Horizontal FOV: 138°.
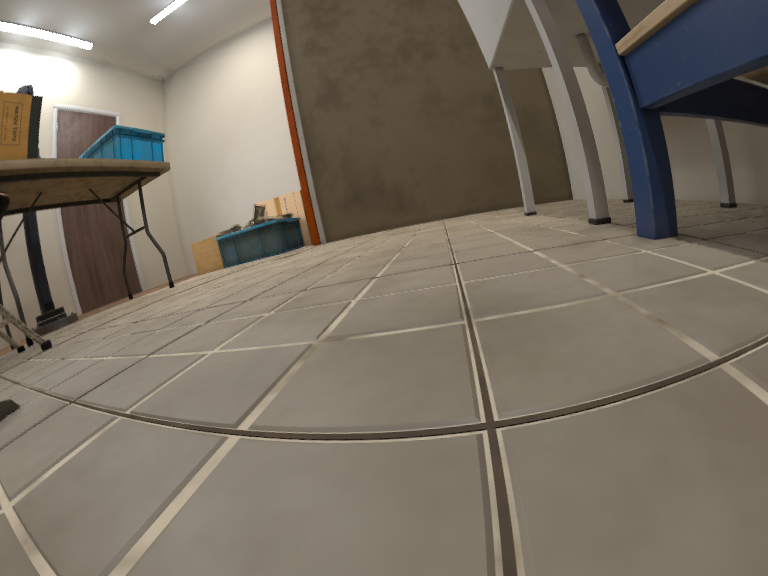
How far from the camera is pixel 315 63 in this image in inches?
69.24

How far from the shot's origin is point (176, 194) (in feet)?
10.483

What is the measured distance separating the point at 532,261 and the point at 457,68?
190.5 cm

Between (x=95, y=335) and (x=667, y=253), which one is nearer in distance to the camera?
(x=667, y=253)

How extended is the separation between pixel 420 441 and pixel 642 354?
0.335 ft

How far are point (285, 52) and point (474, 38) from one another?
4.268 ft

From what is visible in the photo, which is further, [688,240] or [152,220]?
[152,220]

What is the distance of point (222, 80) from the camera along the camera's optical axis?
2755 mm

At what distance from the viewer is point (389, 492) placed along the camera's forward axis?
7.7 cm

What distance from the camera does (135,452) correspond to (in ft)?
0.342

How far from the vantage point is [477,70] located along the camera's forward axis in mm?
1611

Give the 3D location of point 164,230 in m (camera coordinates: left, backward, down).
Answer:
(2.545, -3.042, -0.667)

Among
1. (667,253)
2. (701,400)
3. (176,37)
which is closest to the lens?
(701,400)

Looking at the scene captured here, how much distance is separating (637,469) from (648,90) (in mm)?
386

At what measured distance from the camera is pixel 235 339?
26.3cm

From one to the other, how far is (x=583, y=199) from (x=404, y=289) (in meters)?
1.754

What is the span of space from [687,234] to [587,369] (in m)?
0.363

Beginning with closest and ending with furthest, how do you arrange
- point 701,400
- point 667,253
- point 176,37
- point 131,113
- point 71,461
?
point 701,400
point 71,461
point 667,253
point 176,37
point 131,113

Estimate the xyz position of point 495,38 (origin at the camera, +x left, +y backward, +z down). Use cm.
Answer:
(-31.5, -66.5, -70.4)

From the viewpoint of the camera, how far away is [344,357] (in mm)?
182

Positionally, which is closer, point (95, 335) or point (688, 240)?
point (688, 240)

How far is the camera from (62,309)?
3.835 feet

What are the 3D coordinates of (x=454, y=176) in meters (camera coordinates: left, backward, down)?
(-0.427, -1.817, -0.676)
